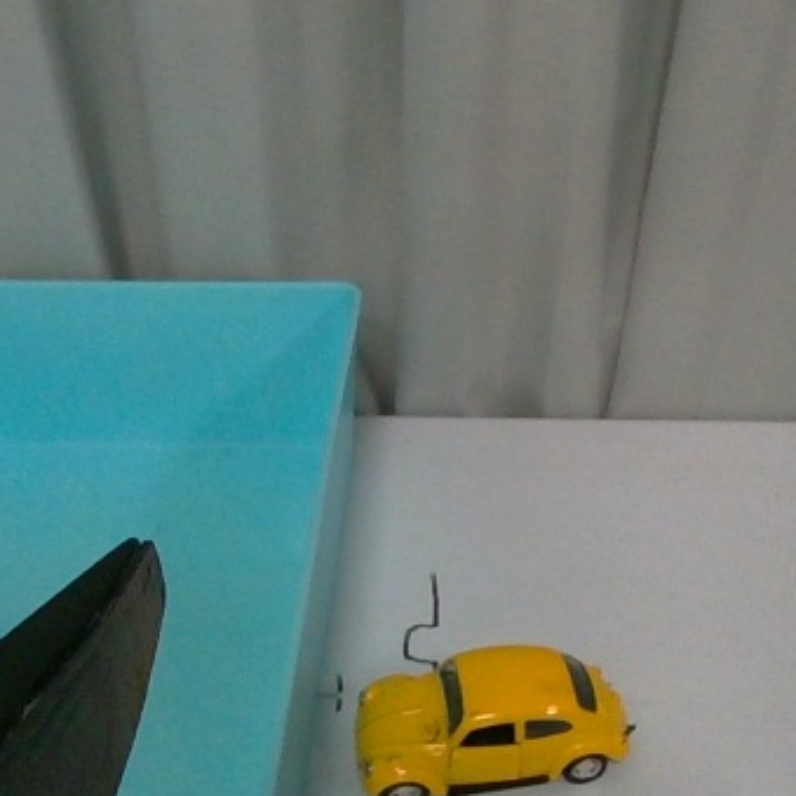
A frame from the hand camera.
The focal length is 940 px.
| fingertips to the little glossy yellow beetle toy at pixel 501,717 along approach axis (centimetres) | 15.0 |
| wrist cam up-down from the gripper's centerline to the little glossy yellow beetle toy at pixel 501,717 (centimetres; positive means up) | -21.7 |
